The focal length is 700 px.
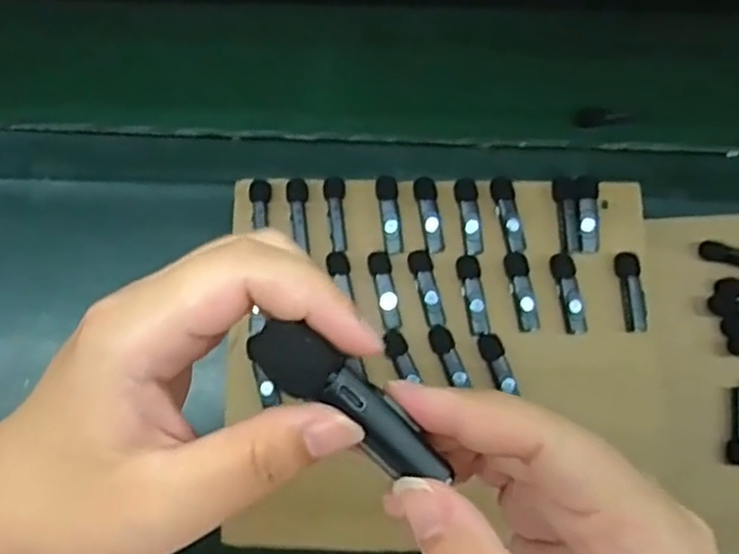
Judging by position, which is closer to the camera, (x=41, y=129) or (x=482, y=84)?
(x=41, y=129)

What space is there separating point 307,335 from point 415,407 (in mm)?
36

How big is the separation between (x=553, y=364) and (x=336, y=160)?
0.28m

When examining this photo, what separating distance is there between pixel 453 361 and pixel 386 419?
38.8cm

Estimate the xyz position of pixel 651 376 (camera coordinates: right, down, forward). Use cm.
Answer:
(22.7, 7.9, 60.6)

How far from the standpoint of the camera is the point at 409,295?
1.922ft

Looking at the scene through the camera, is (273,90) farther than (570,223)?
Yes

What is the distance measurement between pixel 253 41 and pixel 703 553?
2.244 ft

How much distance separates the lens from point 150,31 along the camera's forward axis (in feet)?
2.33

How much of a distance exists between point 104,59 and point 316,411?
645mm

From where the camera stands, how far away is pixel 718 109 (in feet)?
2.37

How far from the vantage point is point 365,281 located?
587mm

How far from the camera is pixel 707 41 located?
2.346 feet

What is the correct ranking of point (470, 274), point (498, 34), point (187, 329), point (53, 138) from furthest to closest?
1. point (498, 34)
2. point (53, 138)
3. point (470, 274)
4. point (187, 329)

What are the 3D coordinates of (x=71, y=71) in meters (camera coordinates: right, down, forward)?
(-0.321, -0.221, 0.711)

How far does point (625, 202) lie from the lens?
0.62 meters

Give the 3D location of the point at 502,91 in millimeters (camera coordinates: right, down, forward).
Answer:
(151, -213, 800)

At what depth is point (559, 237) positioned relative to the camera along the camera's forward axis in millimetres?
604

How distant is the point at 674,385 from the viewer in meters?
0.62

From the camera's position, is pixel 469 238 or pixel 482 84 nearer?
pixel 469 238

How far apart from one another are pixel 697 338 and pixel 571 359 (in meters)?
0.14

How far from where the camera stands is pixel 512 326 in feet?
1.94

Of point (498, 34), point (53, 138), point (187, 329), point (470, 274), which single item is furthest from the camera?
point (498, 34)
